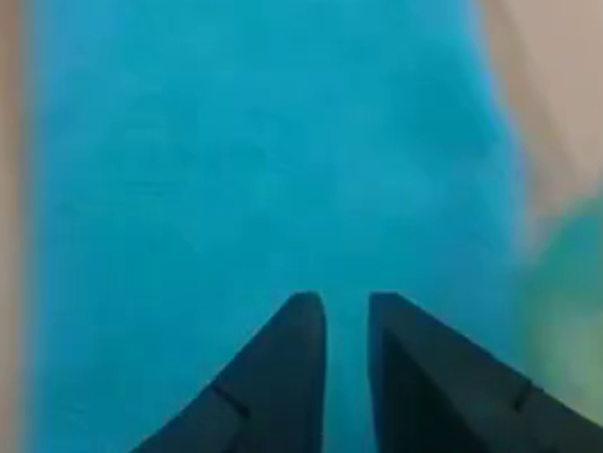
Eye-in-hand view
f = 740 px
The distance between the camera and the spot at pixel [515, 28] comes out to 200 millimetres.
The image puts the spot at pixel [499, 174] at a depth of 177 millimetres.
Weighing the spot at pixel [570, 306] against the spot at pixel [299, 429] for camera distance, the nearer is the spot at pixel [299, 429].
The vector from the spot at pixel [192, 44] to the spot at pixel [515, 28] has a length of 89 millimetres.
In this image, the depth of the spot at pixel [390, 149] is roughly 173 millimetres.
